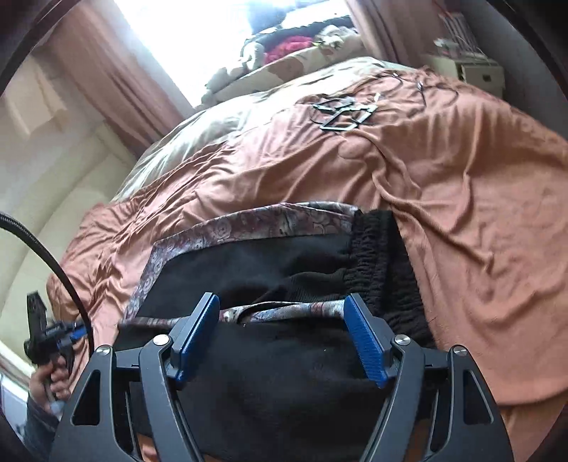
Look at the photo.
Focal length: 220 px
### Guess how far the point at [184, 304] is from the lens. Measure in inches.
~11.7 inches.

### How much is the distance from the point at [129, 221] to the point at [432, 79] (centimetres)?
~114.8 centimetres.

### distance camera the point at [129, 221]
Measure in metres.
~0.731 metres.

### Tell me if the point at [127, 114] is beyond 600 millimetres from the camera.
Yes.

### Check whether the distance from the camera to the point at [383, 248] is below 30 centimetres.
Yes.

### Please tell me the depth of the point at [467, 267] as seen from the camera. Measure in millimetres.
~146 millimetres.

